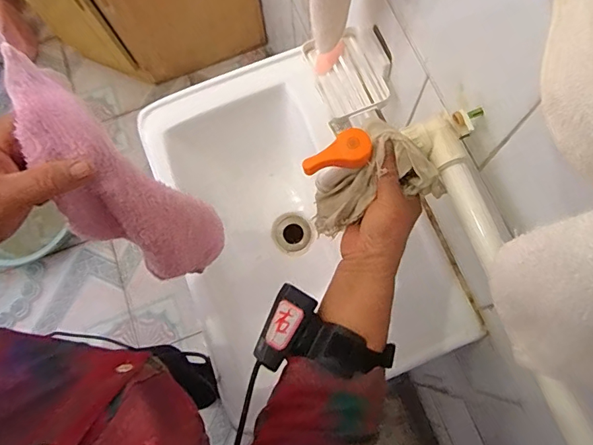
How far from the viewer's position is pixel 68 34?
1578 millimetres

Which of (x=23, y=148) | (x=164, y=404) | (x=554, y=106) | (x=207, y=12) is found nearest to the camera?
(x=554, y=106)

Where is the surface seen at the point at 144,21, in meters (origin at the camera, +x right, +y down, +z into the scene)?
(-0.456, -0.606, 1.364)

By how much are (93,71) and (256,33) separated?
0.613 m

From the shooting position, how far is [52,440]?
281mm

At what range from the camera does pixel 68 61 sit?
1614 mm

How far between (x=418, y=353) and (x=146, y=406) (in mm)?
368

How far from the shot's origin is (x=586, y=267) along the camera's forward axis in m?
0.182

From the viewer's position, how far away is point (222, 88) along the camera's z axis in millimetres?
704

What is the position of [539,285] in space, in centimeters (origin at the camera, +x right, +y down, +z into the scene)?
(12.4, 3.2, 22.7)

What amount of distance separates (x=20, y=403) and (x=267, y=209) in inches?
20.13

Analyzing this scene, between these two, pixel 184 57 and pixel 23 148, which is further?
pixel 184 57

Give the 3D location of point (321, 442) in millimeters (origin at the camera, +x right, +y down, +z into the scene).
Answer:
(19, 166, 352)

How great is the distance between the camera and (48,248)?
1373 millimetres

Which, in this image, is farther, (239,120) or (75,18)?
(75,18)

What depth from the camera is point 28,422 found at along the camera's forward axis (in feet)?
0.911

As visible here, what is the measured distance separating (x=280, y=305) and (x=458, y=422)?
0.874 meters

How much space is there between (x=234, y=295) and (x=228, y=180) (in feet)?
0.615

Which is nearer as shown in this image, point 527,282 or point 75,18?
point 527,282

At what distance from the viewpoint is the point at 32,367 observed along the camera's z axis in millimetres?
311

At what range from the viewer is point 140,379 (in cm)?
34.8

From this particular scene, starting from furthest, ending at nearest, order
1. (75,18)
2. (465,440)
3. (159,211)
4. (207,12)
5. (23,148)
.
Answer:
(75,18), (207,12), (465,440), (159,211), (23,148)

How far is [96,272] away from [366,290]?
1.234 meters
